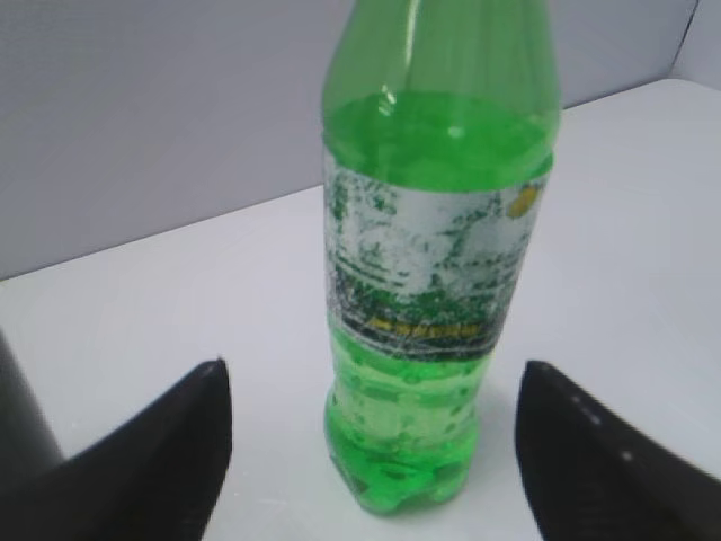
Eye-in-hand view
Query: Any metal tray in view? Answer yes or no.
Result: No.
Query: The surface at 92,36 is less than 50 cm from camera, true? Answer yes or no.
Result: Yes.
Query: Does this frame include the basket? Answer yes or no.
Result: No.
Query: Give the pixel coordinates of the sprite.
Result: 434,258
